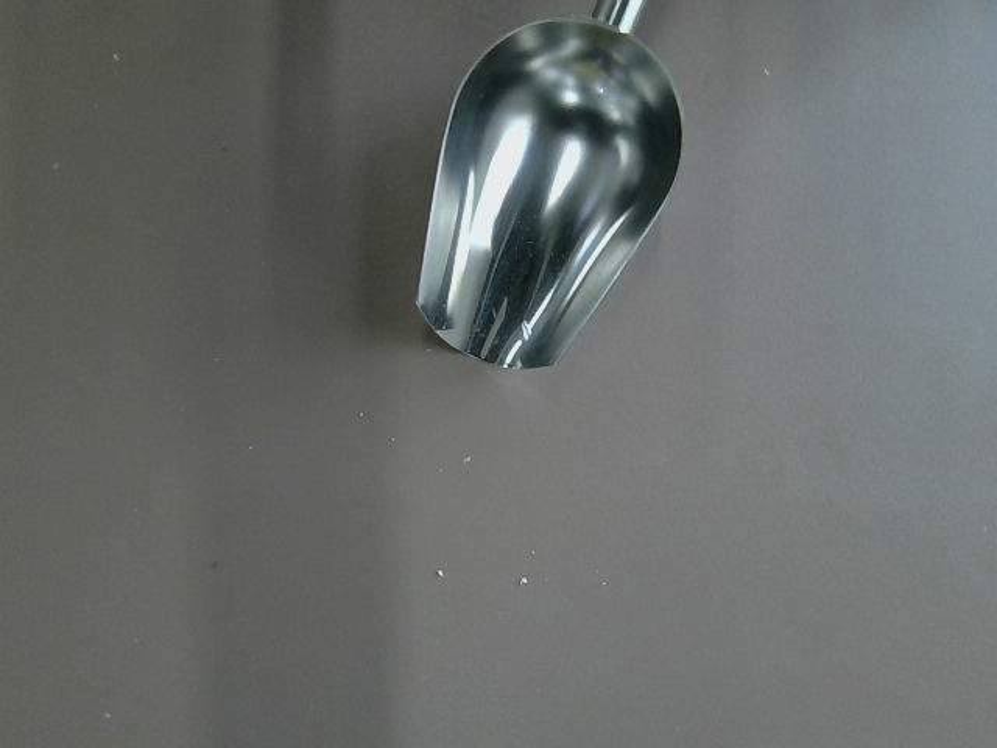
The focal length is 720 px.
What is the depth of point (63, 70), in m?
0.329
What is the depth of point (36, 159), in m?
0.331
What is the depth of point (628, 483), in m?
0.338
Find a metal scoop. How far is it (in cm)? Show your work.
Location: (563, 144)
Edge pixels: (441, 154), (663, 204)
Span in the image = √((663 − 441)² + (204 − 154)²) = 228 px
Physical span ≈ 9.4 cm
Depth = focal length × physical span ÷ span in the image = 720 × 9.4 ÷ 228 = 29.7 cm
